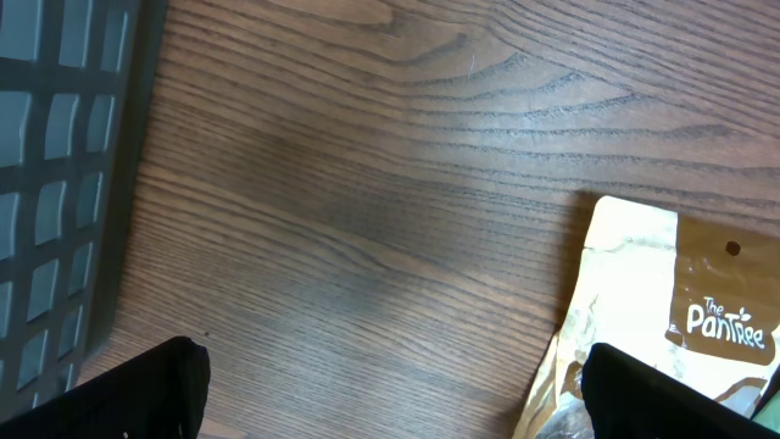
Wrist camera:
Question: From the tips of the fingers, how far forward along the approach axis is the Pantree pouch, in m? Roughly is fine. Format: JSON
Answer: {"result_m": 0.09}

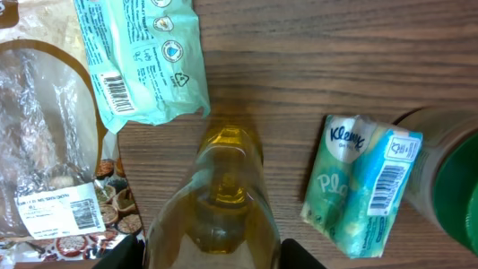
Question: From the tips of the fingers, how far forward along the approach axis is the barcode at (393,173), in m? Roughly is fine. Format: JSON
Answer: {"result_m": 0.06}

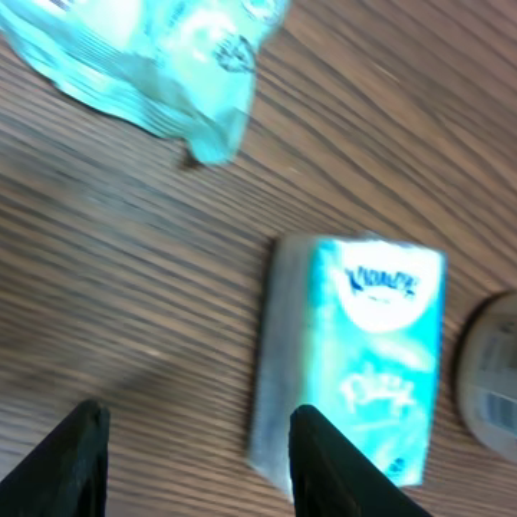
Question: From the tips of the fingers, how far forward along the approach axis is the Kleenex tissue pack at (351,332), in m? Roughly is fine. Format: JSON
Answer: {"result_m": 0.04}

